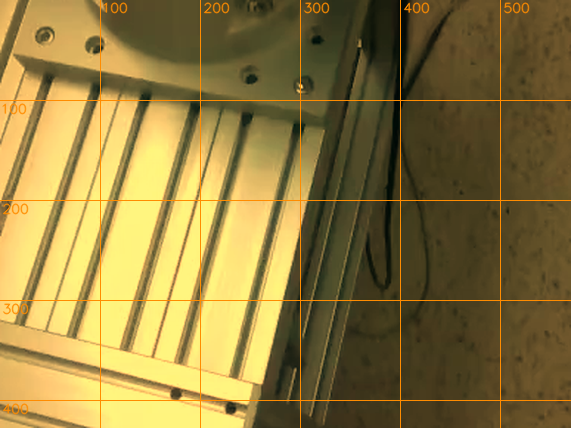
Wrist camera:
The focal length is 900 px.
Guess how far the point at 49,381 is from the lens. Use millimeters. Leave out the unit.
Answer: 457
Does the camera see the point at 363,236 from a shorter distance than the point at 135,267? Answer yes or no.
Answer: no
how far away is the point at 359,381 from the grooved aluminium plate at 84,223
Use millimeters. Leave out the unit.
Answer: 757
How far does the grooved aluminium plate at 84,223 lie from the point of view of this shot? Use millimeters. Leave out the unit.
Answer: 480
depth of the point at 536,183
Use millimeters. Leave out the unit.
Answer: 1222
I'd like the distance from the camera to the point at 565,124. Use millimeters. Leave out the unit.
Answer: 1237
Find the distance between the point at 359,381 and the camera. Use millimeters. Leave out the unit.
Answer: 1179
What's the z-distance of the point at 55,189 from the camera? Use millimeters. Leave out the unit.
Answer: 487
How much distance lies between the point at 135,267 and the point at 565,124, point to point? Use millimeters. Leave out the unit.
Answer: 905
